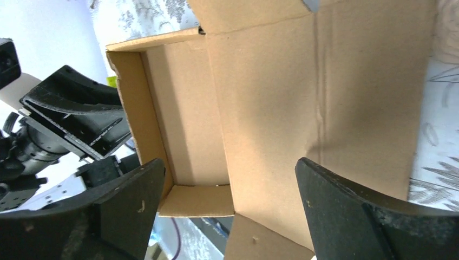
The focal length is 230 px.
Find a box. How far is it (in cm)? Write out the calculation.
Position in the image: (263, 89)
Edge pixels: (131, 129), (417, 129)
Size in the image = 417 - 131 = 286 px
Actual size ≈ 21.4 cm
Distance = focal length · actual size / size in the image = 230 · 21.4 / 286 = 17.2 cm
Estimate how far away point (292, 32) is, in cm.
15.4
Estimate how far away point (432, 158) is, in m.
0.12
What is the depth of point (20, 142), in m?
0.28
